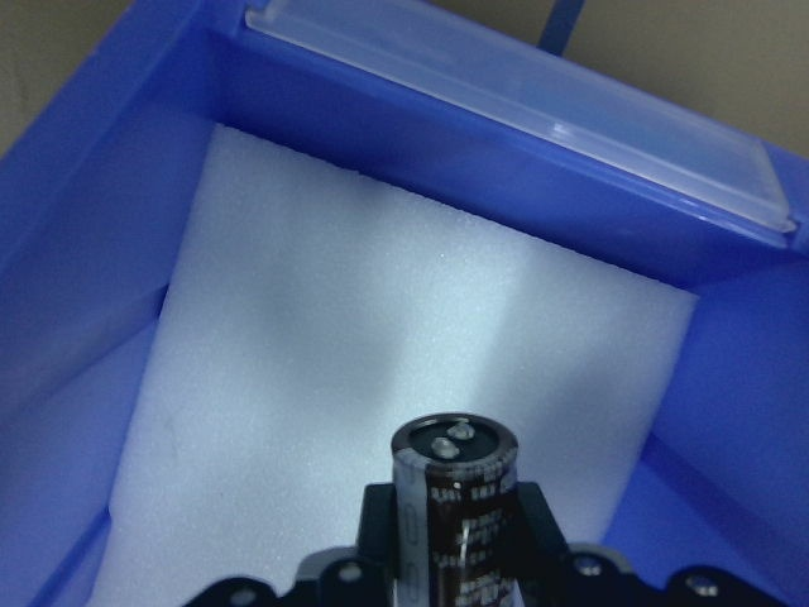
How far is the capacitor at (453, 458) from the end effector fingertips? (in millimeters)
about 41 millimeters
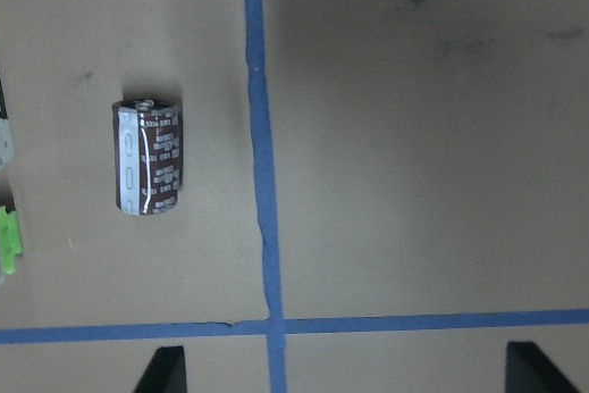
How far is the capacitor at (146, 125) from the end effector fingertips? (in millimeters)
about 137 millimeters
